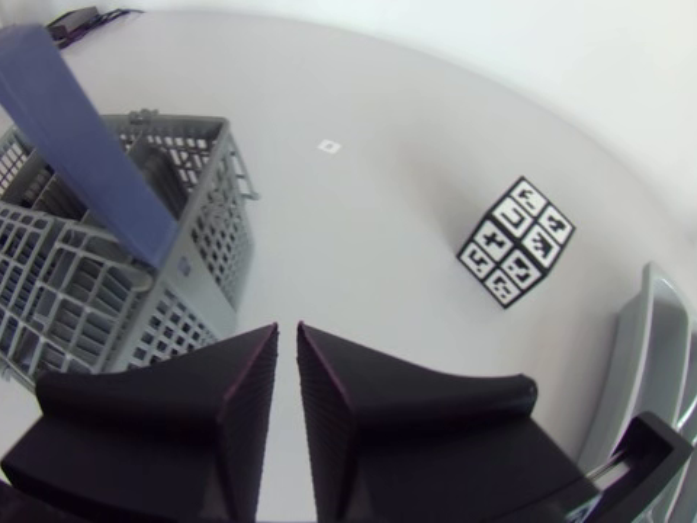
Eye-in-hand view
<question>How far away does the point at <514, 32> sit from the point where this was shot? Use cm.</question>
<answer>33.3 centimeters</answer>
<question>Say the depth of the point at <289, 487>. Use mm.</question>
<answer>169 millimeters</answer>
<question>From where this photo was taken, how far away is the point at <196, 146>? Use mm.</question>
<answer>153 millimeters</answer>
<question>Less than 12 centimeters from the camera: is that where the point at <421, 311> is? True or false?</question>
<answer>false</answer>
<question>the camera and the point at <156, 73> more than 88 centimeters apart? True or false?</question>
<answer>false</answer>
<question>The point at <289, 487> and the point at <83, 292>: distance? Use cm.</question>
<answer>16.3 centimeters</answer>
